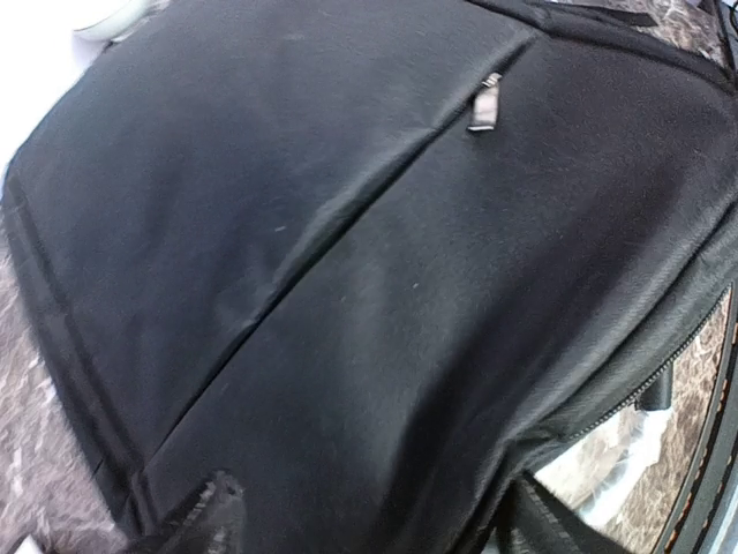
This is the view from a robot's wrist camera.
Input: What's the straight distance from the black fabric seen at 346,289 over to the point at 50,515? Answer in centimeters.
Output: 33.6 cm
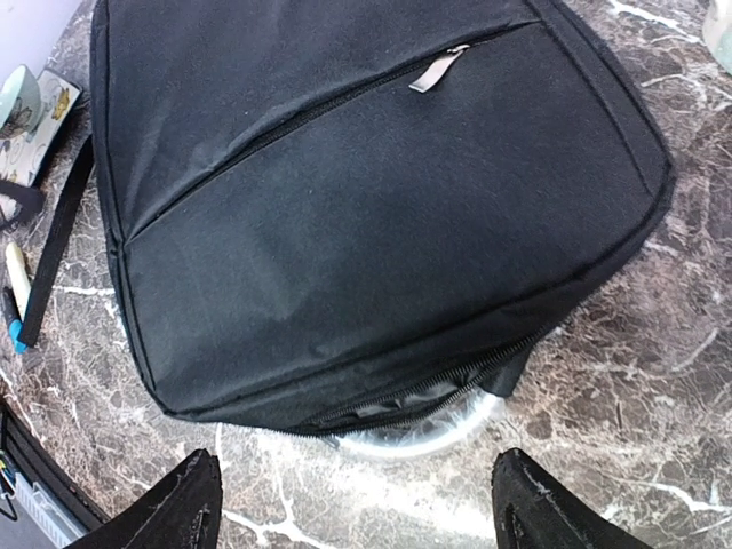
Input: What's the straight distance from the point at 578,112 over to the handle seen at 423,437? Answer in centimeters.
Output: 18.7 cm
